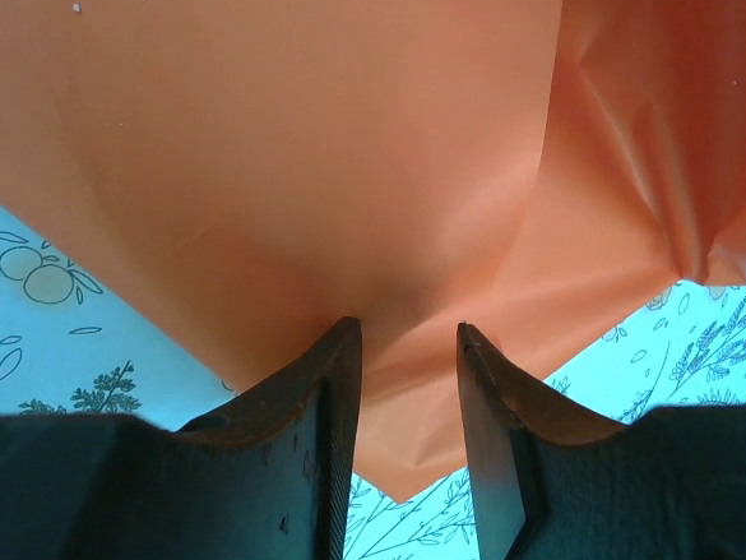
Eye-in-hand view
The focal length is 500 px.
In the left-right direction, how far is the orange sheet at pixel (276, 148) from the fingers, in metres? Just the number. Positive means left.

0.035

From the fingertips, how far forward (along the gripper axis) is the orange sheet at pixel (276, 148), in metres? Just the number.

0.025

